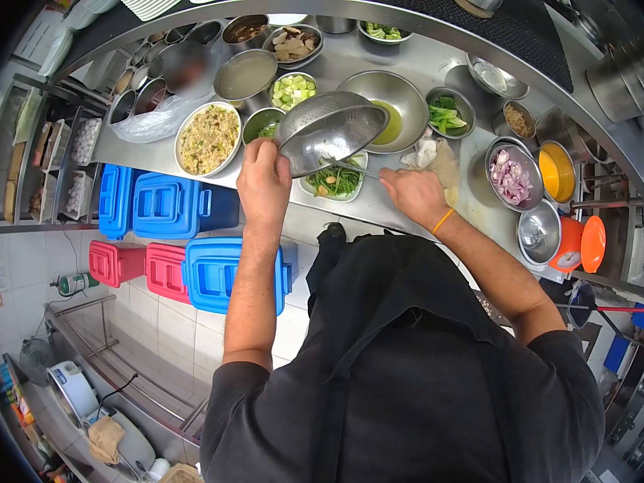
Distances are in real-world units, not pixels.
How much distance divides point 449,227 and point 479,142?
0.362 meters

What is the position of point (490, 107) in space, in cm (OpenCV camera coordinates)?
(53.1, -43.5, 56.8)

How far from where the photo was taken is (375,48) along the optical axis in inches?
22.87

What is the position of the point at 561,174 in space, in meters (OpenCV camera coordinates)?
(0.715, -0.208, 0.456)

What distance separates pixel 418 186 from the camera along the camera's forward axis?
0.396 m

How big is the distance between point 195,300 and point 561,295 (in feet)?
6.938

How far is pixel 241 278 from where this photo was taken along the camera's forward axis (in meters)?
0.382

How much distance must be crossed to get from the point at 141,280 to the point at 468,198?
2.353m

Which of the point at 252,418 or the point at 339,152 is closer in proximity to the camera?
the point at 252,418

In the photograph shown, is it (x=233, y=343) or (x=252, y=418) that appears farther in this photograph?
(x=233, y=343)

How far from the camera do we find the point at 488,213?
546 mm

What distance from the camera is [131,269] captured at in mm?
1289

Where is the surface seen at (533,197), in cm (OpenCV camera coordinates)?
(50.3, -10.9, 42.4)

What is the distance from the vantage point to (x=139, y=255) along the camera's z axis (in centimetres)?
130.2

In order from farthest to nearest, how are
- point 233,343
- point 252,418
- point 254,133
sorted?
point 254,133 → point 233,343 → point 252,418

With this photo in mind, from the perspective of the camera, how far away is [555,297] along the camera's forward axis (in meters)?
1.043

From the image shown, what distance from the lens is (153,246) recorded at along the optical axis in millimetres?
1106

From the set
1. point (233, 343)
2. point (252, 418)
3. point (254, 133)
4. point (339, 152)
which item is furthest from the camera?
point (254, 133)

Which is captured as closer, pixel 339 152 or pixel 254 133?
pixel 339 152

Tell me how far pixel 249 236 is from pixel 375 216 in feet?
1.124

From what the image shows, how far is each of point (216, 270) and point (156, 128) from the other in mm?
608

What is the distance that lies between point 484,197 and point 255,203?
56.2 centimetres

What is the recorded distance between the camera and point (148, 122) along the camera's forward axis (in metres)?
0.557
